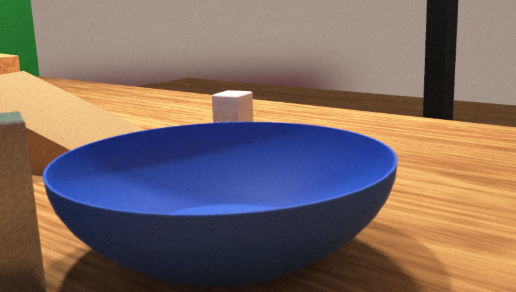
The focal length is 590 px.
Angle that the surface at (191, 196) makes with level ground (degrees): 35 deg
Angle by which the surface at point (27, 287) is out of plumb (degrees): 0 deg
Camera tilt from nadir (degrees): 76 deg
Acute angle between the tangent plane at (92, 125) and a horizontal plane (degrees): 21 deg
